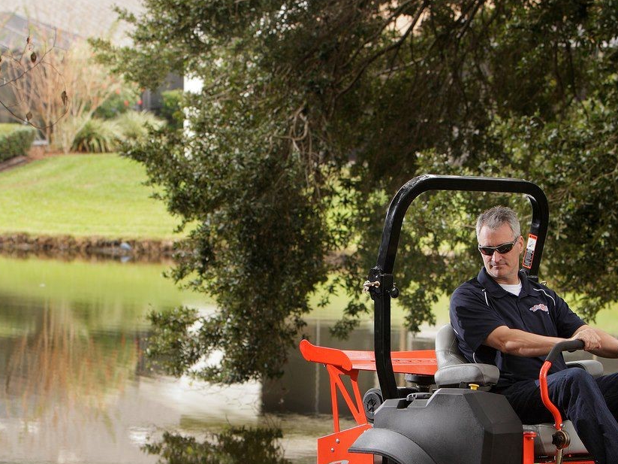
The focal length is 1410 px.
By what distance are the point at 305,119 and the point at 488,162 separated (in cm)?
243

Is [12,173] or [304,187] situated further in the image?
[12,173]

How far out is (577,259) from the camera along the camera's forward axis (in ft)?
53.7

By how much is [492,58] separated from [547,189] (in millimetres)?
4274

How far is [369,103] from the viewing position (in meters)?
20.3

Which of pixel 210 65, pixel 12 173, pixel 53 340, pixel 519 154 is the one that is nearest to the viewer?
pixel 519 154

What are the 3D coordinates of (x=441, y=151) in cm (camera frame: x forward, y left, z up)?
(1930, -179, 108)

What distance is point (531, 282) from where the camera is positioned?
7.36 m

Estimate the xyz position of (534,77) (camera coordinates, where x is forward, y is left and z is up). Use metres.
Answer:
(19.21, -3.02, 2.07)

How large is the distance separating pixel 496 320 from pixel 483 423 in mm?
661

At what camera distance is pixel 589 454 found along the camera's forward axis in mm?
6553

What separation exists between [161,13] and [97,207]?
2784 centimetres

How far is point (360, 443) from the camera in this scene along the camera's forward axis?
727 centimetres

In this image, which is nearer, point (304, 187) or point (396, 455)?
point (396, 455)

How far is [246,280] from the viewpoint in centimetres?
1843

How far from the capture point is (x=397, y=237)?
7.16m

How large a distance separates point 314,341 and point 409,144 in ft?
32.0

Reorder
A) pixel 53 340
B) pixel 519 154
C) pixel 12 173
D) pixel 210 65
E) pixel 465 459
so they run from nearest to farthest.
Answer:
1. pixel 465 459
2. pixel 519 154
3. pixel 210 65
4. pixel 53 340
5. pixel 12 173

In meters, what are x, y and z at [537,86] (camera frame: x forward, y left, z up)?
(19.30, -3.07, 1.96)

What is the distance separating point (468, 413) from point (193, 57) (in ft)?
47.2

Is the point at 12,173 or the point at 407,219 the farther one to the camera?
the point at 12,173

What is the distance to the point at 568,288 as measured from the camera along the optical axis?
56.6ft

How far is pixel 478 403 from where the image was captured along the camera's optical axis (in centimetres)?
658
